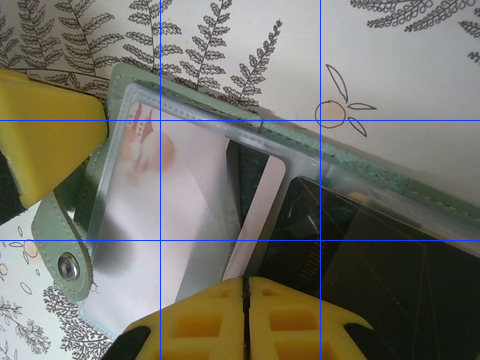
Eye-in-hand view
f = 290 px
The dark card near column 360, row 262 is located 3.7cm from the end effector's fingertips.
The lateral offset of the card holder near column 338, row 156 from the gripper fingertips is 2.6cm to the right.
